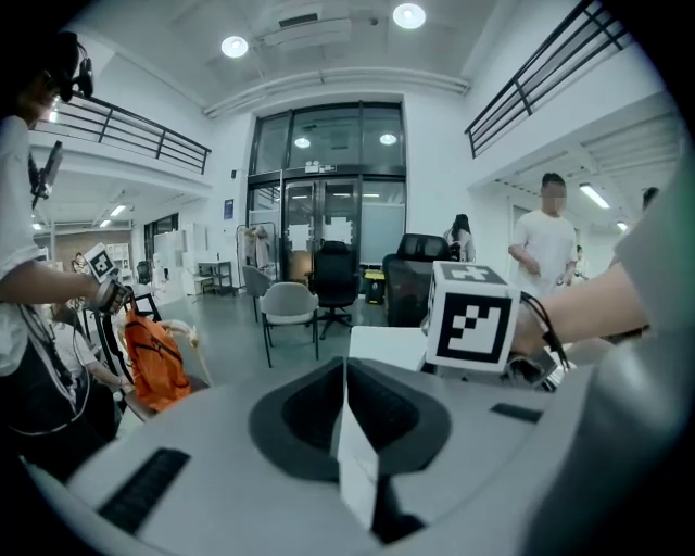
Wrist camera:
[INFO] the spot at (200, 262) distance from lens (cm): 297
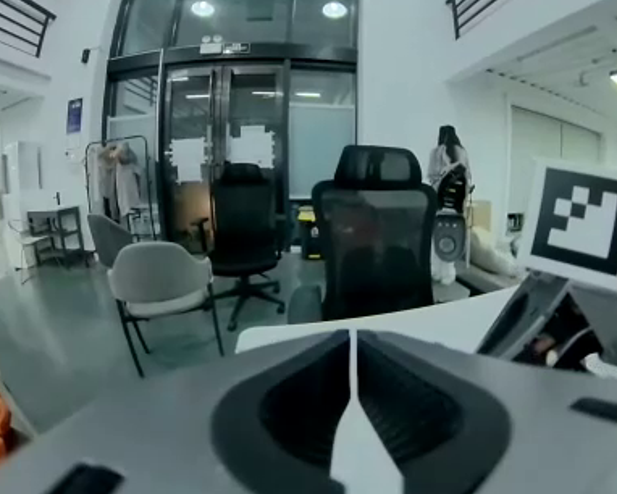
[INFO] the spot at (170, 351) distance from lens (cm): 142
